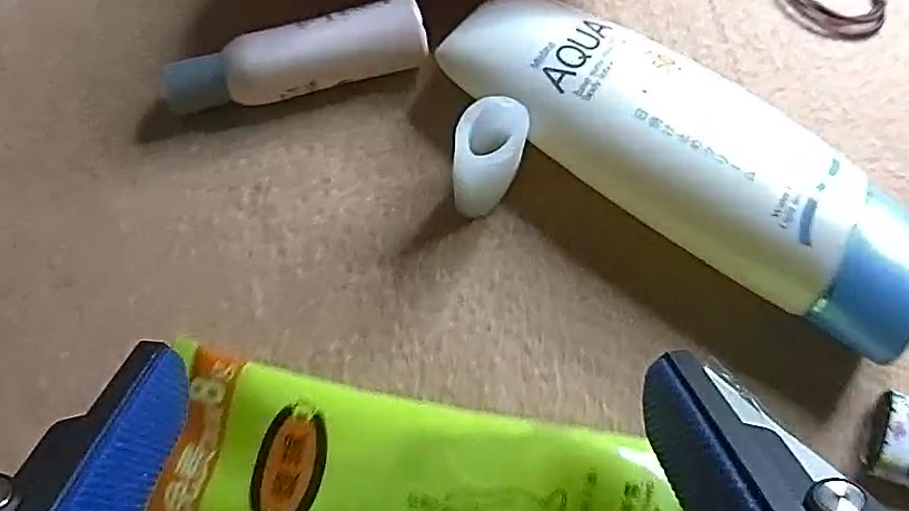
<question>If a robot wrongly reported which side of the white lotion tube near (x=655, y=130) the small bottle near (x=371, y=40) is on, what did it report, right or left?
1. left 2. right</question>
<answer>2</answer>
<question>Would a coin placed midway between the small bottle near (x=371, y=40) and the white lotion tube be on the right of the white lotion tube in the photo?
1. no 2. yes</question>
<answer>1</answer>
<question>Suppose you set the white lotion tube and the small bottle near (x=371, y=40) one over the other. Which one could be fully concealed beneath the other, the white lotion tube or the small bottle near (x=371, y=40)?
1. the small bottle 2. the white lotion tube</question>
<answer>1</answer>
